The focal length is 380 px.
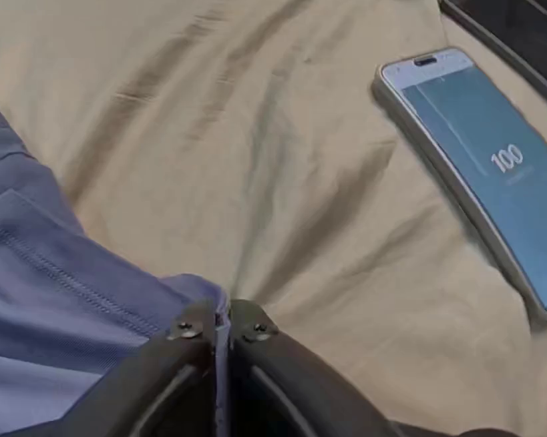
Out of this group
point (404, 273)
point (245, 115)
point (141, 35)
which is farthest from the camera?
point (141, 35)

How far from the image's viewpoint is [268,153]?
0.544 ft

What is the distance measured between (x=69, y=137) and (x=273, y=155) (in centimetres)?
9.8

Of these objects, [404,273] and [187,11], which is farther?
[187,11]

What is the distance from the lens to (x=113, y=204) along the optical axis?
148mm

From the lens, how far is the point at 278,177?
0.528 feet

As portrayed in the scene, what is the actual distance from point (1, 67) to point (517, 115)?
31.2 centimetres

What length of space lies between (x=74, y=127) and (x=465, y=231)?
7.47 inches

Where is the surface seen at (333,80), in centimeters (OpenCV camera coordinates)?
(3.3, -7.2, 19.0)

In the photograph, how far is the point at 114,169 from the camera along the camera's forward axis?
156mm

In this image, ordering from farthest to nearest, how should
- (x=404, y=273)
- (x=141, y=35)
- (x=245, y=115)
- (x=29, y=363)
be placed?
(x=141, y=35) → (x=245, y=115) → (x=404, y=273) → (x=29, y=363)

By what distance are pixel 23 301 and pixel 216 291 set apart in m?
0.071

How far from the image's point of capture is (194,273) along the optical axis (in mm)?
139

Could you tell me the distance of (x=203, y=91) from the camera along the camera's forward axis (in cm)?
18.0

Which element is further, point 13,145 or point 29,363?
point 13,145

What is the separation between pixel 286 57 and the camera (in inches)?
7.68

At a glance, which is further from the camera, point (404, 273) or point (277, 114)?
point (277, 114)

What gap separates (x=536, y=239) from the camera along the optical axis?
0.497ft

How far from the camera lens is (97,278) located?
4.83 inches

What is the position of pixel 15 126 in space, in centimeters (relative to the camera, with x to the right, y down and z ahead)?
(-13.3, -4.3, 16.1)

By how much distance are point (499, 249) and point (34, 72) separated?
261mm

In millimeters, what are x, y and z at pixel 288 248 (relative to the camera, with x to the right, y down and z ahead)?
(6, 12, 147)

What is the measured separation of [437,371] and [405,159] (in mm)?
95
